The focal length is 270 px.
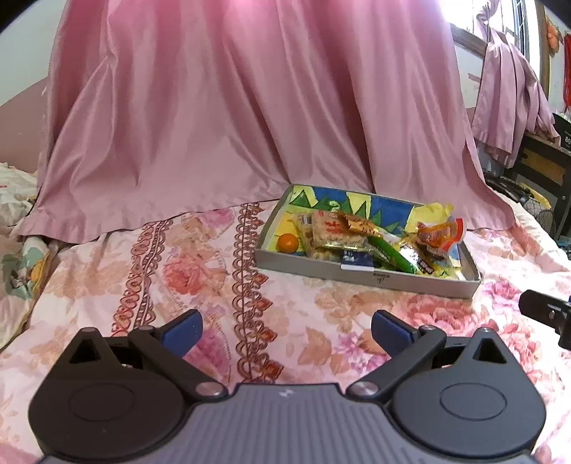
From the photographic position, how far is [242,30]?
0.39 metres

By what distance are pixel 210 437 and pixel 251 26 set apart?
0.61 meters

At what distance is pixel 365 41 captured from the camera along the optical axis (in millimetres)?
436

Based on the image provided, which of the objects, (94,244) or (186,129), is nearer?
(94,244)

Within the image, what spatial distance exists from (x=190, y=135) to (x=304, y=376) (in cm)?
55.9

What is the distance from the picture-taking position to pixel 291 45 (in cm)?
47.4

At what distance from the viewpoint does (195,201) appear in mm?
522

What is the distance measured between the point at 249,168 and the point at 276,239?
0.854 ft

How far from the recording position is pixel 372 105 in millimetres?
522

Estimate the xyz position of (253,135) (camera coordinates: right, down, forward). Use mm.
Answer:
(-81, -271, 590)

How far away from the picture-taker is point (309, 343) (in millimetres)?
290

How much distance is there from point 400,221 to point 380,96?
0.30 metres

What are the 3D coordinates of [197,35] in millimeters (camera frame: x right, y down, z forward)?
(-213, -503, 448)

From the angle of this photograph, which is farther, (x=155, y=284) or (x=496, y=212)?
(x=496, y=212)

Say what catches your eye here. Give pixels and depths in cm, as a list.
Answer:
- gold-wrapped bar [357, 222]: 37.0 cm
- green stick pack [390, 253]: 38.3 cm
- pink satin curtain [250, 107]: 53.5 cm
- floral bedspread [199, 282]: 35.2 cm
- small orange fruit [287, 242]: 41.1 cm
- orange packet [441, 233]: 37.6 cm

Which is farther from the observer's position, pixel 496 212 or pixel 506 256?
pixel 496 212

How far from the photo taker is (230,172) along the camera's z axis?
1.983 ft

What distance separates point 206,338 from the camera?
0.909ft
